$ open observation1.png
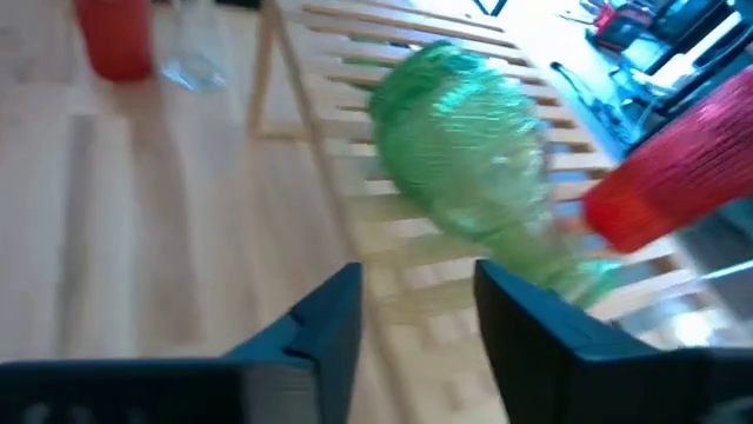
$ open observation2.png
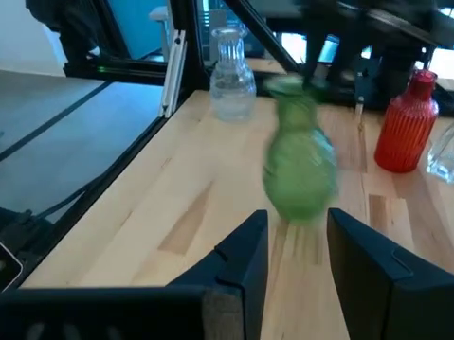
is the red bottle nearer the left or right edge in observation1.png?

Left.

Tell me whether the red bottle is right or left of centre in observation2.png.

Right.

